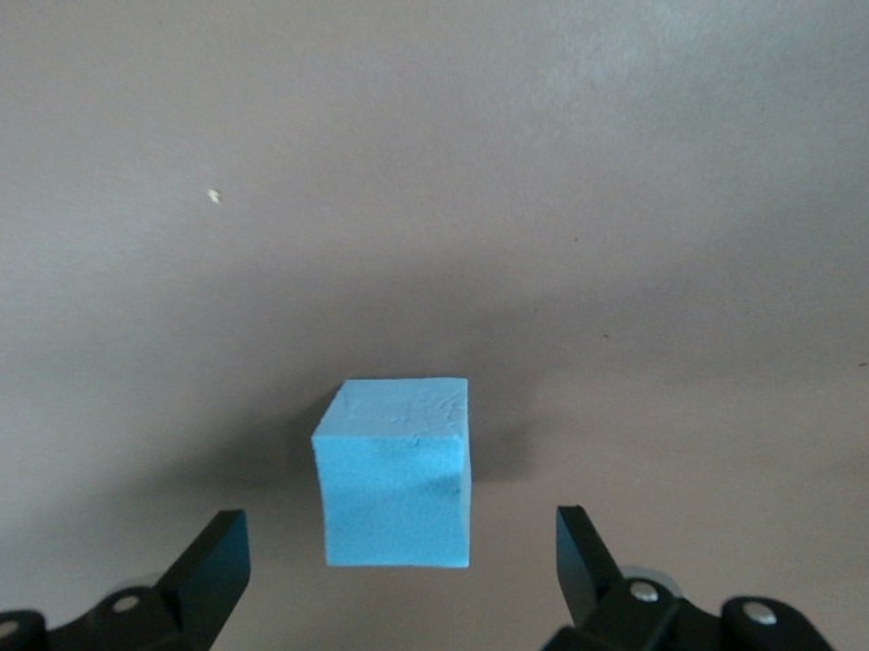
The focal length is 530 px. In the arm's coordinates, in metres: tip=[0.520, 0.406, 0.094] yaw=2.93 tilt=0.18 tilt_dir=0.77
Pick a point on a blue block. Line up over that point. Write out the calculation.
Blue block: pixel (398, 475)
Spot straight below the gripper: (413, 477)
Offset right in the image ≈ -0.005 m
Offset up in the image ≈ 0.001 m
Image right, in the arm's axes = (cos(yaw), sin(yaw)) = (cos(2.93), sin(2.93)) = (-0.978, 0.210)
Image up, in the arm's axes = (-sin(yaw), cos(yaw)) = (-0.210, -0.978)
Move = offset right × image right + offset up × image up = -0.005 × (-0.978, 0.210) + 0.001 × (-0.210, -0.978) = (0.005, -0.002) m
Goal = tip + move = (0.520, 0.406) + (0.005, -0.002) = (0.525, 0.404) m
Length of the move = √(0.005² + (-0.002)²) = 0.005 m
Lined up to begin with (within 0.02 m)? 0.005 < 0.02, so yes
